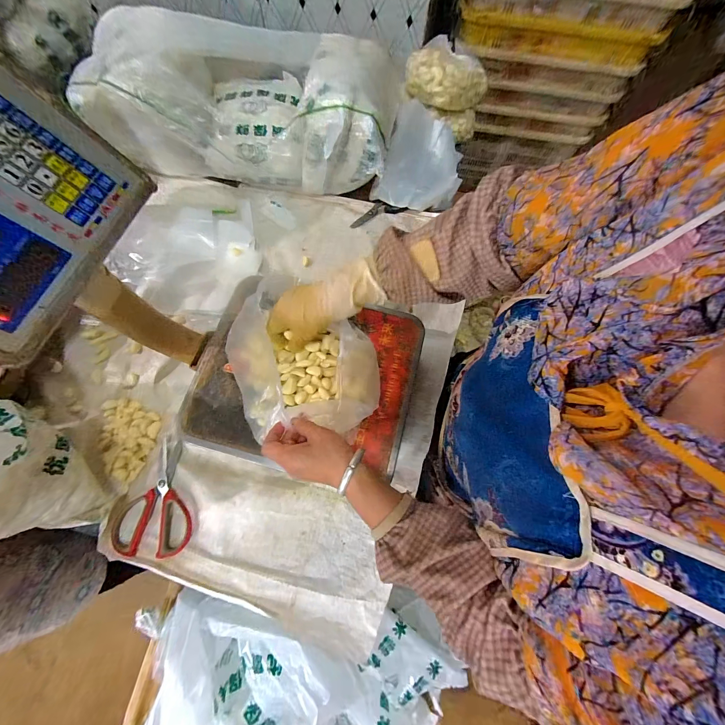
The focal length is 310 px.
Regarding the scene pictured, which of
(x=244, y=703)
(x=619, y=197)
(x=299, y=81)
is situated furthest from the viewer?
(x=299, y=81)

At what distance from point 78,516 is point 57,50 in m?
1.098

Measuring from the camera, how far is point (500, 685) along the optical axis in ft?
0.752

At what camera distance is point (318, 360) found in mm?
462

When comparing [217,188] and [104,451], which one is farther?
[217,188]

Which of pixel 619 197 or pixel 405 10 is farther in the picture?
pixel 405 10

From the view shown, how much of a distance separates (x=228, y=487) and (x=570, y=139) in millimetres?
1705

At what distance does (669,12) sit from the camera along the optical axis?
0.893m

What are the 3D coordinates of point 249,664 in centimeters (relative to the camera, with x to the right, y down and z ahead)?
(-20.0, 53.2, 54.7)

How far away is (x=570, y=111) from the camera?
3.801ft

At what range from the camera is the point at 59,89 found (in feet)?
2.627

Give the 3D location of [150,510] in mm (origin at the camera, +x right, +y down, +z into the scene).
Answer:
(-347, 243, 507)

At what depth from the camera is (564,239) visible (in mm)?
258

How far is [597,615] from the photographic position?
6.72 inches

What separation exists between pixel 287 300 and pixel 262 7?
124.9 centimetres

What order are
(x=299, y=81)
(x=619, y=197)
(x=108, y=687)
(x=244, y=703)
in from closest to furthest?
1. (x=619, y=197)
2. (x=244, y=703)
3. (x=299, y=81)
4. (x=108, y=687)

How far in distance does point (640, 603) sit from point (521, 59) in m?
1.514

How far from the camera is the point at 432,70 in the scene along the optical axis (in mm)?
675

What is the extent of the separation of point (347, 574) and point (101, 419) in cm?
52.0

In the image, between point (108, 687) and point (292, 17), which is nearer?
point (292, 17)

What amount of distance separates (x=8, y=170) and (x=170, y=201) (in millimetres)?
480

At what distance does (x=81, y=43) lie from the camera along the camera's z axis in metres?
0.812

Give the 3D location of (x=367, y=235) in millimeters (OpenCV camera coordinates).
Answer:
(11, -281, 684)
